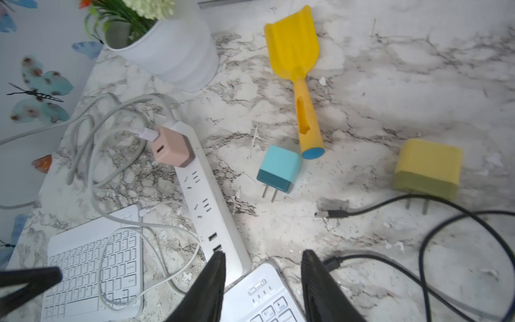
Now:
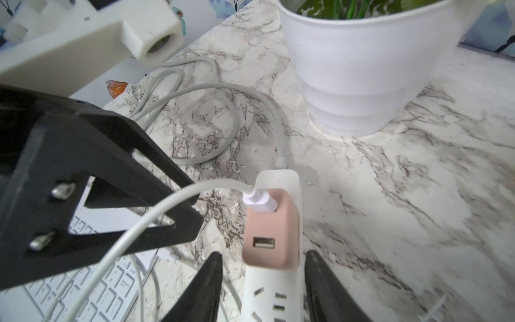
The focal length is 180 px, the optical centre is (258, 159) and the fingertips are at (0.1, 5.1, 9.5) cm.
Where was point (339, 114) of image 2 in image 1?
[185, 76]
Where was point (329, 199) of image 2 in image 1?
[207, 124]
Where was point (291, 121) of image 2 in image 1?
[175, 99]
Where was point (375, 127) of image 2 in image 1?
[211, 73]
